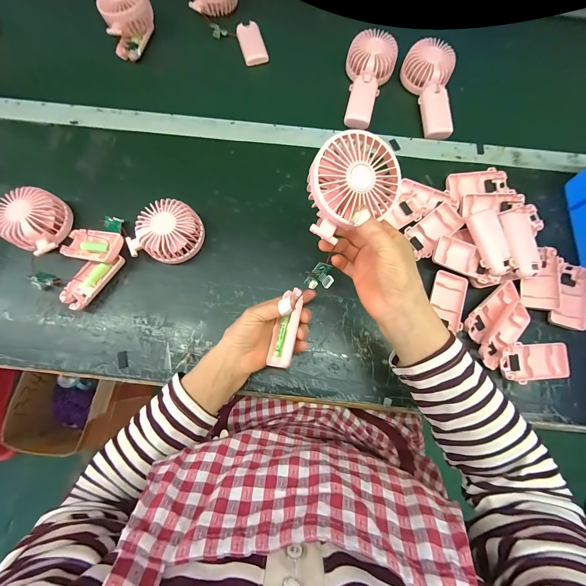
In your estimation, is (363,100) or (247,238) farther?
(363,100)

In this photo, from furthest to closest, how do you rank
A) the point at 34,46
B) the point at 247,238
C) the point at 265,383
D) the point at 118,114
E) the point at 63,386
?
1. the point at 63,386
2. the point at 34,46
3. the point at 118,114
4. the point at 247,238
5. the point at 265,383

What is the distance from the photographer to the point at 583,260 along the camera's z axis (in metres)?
0.407

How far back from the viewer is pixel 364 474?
23.7 centimetres

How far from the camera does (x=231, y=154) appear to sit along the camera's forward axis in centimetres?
45.7

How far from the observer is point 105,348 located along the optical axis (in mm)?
378

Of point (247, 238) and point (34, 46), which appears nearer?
point (247, 238)

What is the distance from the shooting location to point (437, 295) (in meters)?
0.392

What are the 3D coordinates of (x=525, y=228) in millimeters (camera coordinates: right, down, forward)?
(328, -92, 386)

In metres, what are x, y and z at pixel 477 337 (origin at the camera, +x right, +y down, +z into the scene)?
(0.254, 0.061, 0.376)

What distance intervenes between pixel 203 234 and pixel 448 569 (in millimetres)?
420

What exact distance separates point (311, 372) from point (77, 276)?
360 mm

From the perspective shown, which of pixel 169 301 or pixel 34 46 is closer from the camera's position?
pixel 169 301

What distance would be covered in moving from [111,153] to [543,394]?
745mm

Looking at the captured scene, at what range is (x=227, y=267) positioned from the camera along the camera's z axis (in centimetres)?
41.0

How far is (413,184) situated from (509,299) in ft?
0.711

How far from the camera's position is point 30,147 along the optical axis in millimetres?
466

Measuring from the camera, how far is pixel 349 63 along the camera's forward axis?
501 mm

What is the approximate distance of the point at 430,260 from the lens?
401mm

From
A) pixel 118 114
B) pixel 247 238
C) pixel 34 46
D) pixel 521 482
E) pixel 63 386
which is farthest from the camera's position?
pixel 63 386

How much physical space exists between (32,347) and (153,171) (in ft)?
1.020

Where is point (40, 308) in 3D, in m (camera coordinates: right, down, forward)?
(-0.358, 0.023, 0.387)

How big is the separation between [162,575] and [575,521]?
12.22 inches
